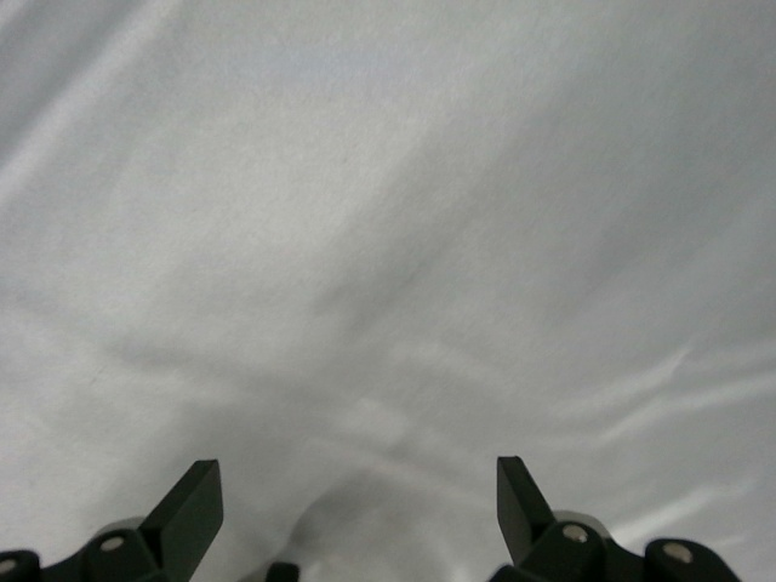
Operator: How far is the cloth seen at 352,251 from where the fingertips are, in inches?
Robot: 3.8 in.
